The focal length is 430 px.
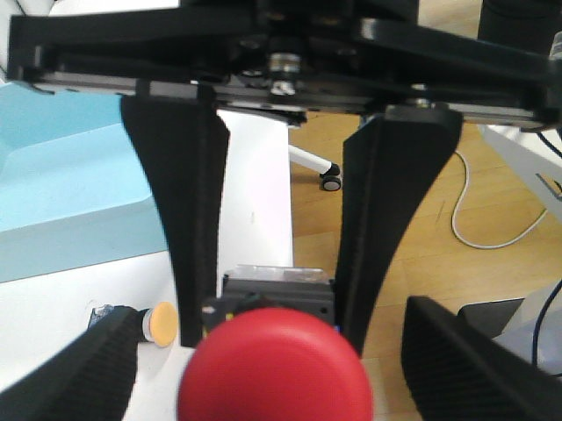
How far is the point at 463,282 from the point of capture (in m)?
1.169

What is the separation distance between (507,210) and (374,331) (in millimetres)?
522

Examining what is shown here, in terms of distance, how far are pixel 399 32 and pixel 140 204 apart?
0.321 meters

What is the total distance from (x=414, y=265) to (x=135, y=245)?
962 mm

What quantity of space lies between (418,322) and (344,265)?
0.090ft

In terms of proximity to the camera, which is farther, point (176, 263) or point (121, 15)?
point (176, 263)

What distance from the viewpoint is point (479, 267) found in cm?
118.1

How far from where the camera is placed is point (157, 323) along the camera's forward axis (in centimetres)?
38.3

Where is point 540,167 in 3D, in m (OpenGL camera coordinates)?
(0.269, 0.024, -0.451)

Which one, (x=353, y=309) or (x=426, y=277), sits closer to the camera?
(x=353, y=309)

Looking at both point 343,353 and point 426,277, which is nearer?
point 343,353

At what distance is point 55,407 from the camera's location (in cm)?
6.7

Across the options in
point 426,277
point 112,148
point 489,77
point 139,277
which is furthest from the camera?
point 426,277

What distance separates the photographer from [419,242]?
1.266 meters

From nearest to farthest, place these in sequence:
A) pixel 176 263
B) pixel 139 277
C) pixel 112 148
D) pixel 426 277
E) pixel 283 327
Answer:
1. pixel 283 327
2. pixel 176 263
3. pixel 139 277
4. pixel 112 148
5. pixel 426 277

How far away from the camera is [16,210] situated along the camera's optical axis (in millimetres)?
555

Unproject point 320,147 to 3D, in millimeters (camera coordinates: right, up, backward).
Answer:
(144, 159, -1574)

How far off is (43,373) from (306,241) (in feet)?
4.300

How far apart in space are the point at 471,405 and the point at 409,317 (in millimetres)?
27

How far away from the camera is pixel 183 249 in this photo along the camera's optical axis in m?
0.124

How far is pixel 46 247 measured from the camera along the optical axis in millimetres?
430

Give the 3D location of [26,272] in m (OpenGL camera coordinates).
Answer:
(-0.278, -0.089, -0.474)

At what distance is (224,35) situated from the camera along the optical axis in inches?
3.80
